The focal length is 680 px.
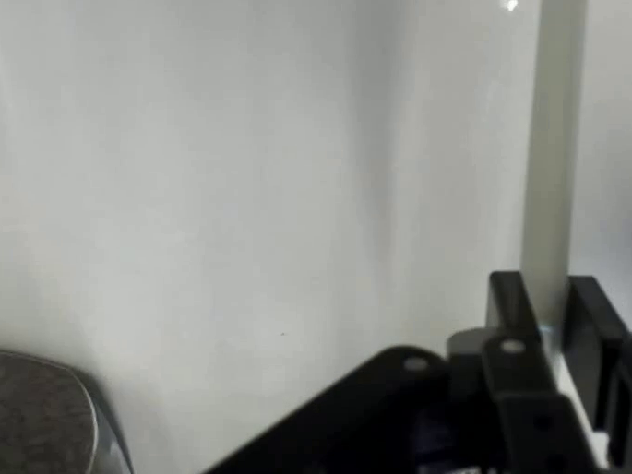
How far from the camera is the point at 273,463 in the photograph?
0.314ft

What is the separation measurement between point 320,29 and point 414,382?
0.572ft

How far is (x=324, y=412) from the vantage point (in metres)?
0.106

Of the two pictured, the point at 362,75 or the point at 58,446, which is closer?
the point at 362,75

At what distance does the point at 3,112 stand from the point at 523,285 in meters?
0.249

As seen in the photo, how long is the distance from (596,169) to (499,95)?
0.152 ft

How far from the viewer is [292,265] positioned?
0.304 metres

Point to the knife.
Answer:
(554, 125)

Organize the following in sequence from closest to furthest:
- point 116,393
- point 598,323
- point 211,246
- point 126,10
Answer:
1. point 598,323
2. point 126,10
3. point 211,246
4. point 116,393

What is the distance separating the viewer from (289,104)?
0.270 m

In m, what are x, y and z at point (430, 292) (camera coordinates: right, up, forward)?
(0.050, -0.024, 0.289)

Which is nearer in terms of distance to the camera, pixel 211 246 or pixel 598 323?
pixel 598 323

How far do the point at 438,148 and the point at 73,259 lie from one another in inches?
7.27

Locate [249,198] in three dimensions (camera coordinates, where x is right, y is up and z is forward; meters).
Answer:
(-0.027, 0.016, 0.295)

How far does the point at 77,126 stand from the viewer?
304mm

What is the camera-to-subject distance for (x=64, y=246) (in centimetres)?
33.7

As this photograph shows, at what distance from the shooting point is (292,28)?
256mm

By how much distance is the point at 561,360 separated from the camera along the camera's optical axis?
15.8 centimetres
